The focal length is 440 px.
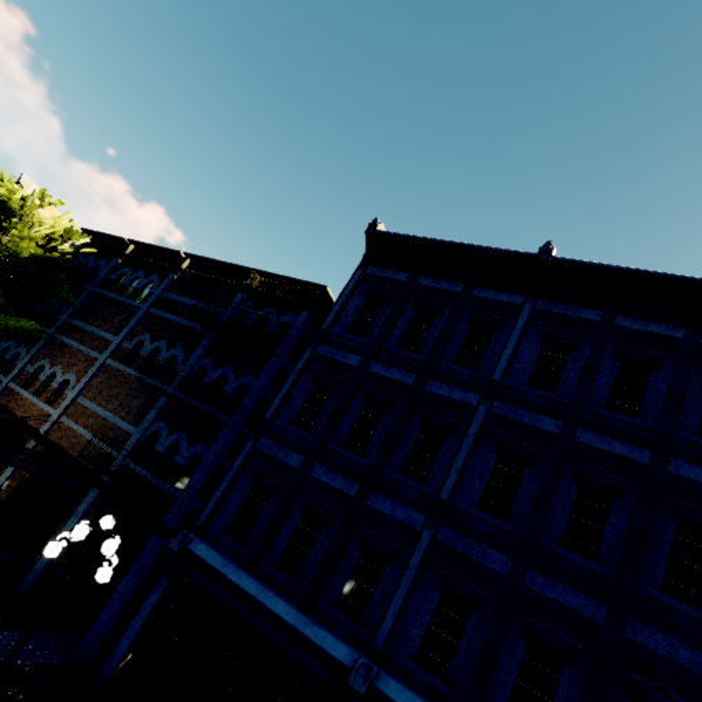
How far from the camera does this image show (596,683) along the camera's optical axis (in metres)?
6.73

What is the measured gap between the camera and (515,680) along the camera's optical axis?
7.19m

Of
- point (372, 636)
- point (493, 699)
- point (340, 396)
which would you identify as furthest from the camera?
point (340, 396)

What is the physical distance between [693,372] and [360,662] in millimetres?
8714

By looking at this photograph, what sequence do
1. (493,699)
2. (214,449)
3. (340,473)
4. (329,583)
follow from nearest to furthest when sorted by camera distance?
(493,699) < (329,583) < (340,473) < (214,449)

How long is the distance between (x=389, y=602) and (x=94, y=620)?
8125mm

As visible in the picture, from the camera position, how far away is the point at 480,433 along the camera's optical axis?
9.52 meters

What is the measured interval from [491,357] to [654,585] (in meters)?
5.37

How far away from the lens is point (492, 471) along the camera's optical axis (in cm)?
918

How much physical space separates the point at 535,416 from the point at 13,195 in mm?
17671

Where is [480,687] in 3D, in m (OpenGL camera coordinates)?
(2.16, -5.64, -7.13)

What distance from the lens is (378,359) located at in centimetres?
1146

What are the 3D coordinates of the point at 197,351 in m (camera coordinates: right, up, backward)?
(-5.28, -0.05, -15.12)

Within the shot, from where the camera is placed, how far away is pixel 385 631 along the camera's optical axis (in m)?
8.02

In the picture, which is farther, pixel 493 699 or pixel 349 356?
pixel 349 356

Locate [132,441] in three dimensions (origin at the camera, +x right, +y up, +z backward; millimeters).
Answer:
(-6869, -2898, -13766)

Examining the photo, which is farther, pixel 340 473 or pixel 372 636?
pixel 340 473

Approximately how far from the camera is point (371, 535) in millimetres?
9151

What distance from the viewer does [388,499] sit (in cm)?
941

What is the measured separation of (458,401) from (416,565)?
11.9 ft

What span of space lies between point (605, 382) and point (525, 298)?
2785 mm

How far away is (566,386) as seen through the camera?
31.8ft

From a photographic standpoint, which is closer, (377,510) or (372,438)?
(377,510)
